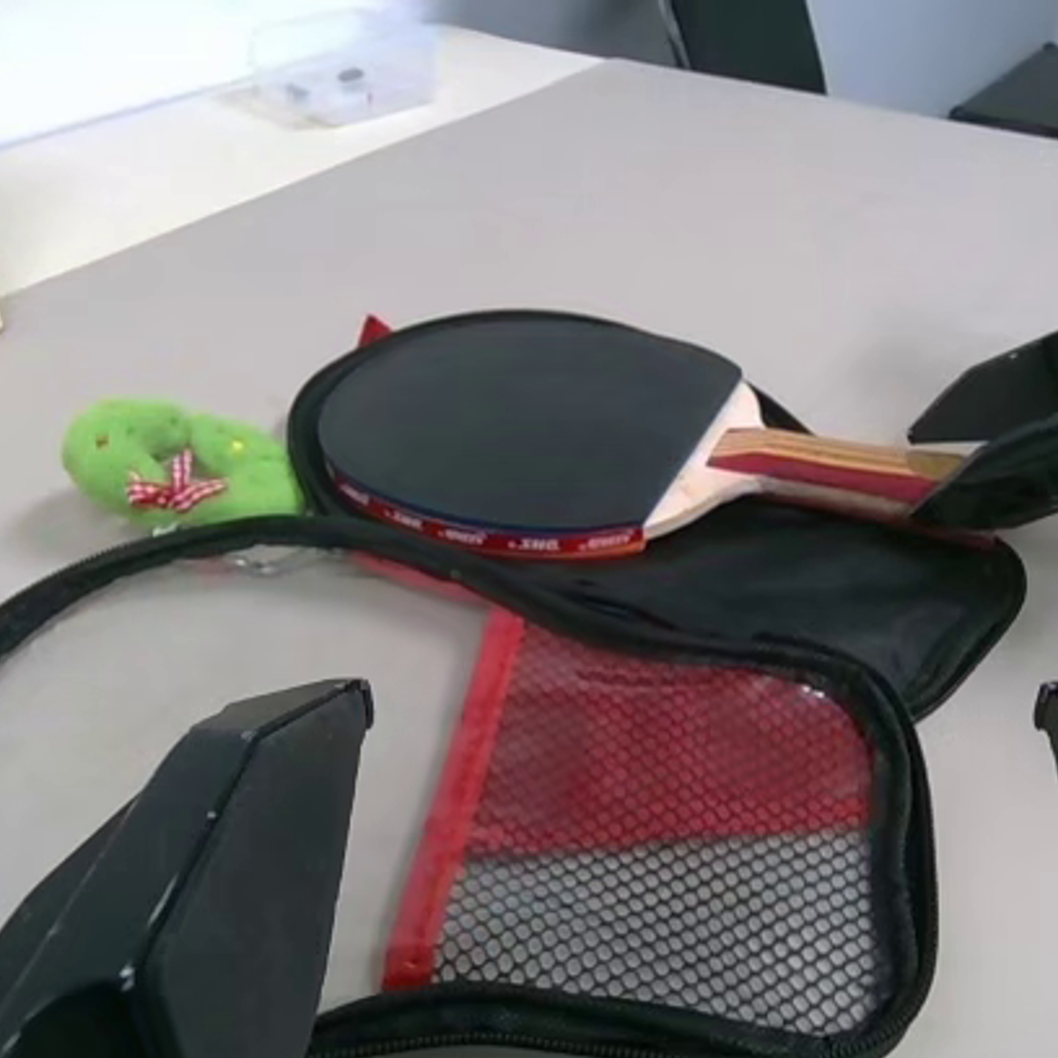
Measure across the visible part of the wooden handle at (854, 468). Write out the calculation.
Real size ≈ 7.3 cm
Endpoints: (715, 450), (939, 480)
Size in the image = sqrt((939 - 715)^2 + (480 - 450)^2) = 226 px
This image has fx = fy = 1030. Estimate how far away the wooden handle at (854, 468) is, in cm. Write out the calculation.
Depth = focal length * real size / size in the image = 1030 * 7.3 / 226 = 33.3 cm
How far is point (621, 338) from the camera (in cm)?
41.7
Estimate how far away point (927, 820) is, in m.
0.241
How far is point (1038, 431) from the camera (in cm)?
28.8
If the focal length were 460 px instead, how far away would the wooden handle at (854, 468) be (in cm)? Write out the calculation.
Depth = focal length * real size / size in the image = 460 * 7.3 / 226 = 14.9 cm
